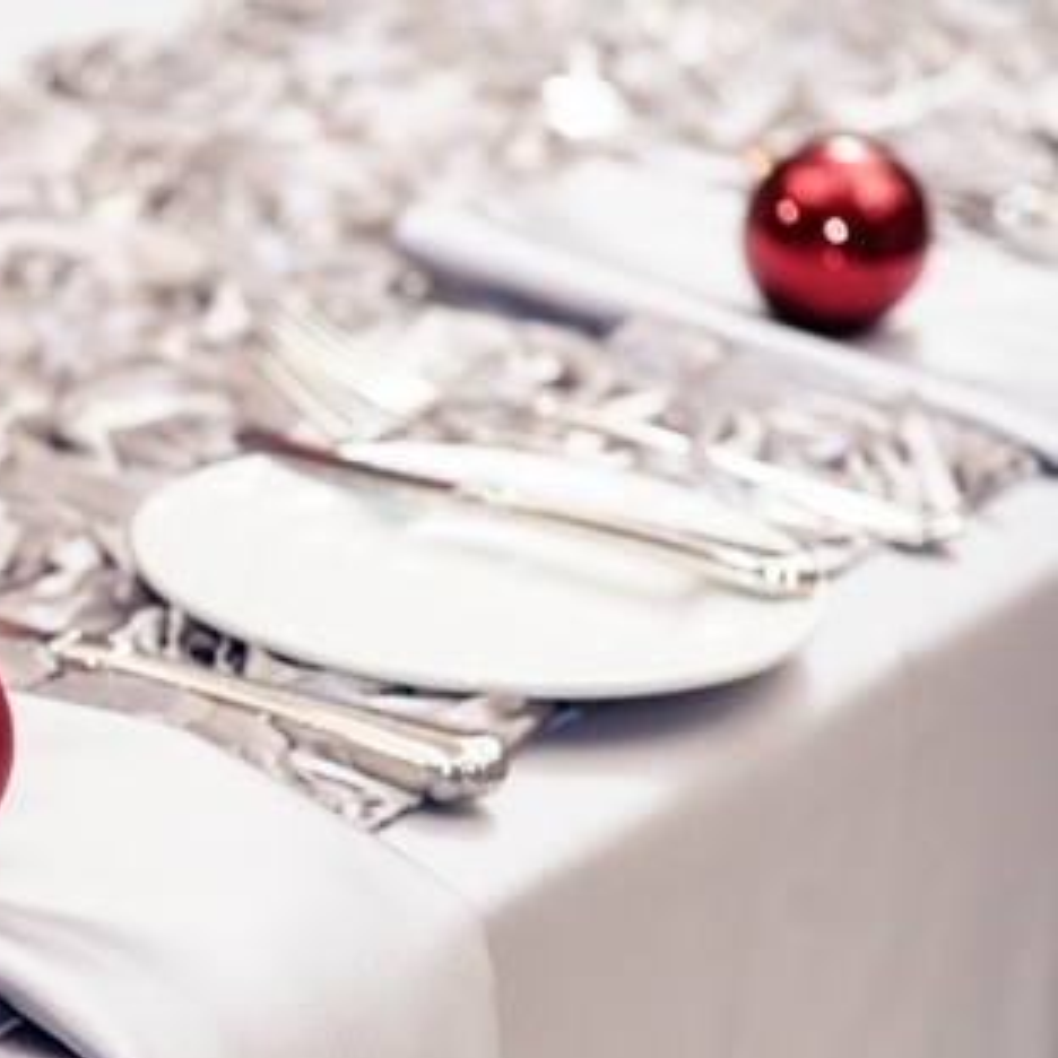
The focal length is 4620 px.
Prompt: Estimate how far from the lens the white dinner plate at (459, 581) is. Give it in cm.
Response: 121 centimetres

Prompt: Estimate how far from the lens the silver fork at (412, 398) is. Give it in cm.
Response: 136 centimetres

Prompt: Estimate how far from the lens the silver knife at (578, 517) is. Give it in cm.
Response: 121 centimetres

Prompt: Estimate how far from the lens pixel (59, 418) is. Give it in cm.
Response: 133 centimetres

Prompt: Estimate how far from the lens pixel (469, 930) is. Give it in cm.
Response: 105 centimetres

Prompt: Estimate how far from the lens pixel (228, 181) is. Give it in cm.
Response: 156 centimetres

